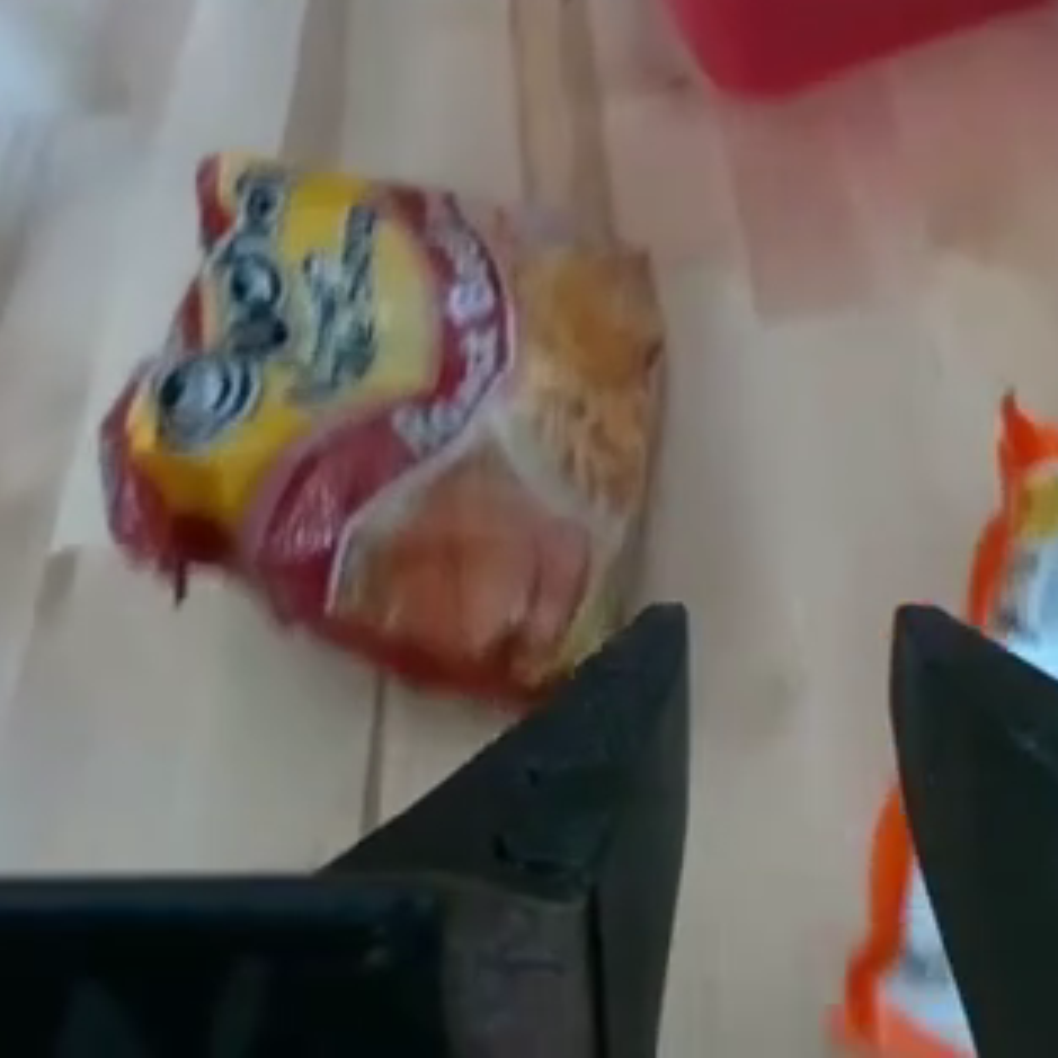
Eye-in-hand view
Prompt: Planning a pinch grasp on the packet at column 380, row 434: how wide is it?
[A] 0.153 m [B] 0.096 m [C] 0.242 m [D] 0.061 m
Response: [B]

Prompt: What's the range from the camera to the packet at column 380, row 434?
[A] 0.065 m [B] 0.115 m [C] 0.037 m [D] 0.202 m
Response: [D]

